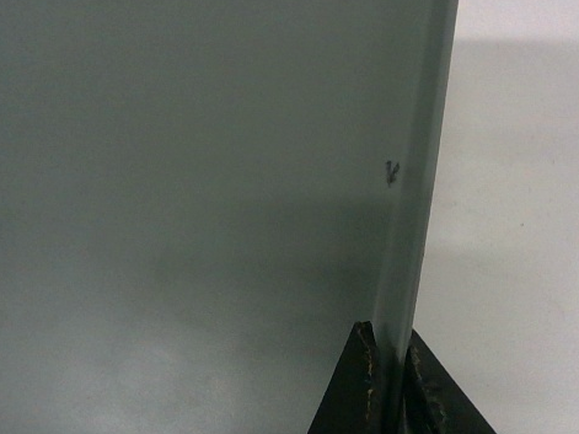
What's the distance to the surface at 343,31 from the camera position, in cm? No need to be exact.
14

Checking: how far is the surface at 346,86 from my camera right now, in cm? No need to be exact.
13

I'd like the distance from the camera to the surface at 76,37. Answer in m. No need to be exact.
0.17

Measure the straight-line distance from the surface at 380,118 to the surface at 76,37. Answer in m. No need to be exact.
0.11

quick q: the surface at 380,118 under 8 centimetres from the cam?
No

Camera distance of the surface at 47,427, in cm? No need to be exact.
12

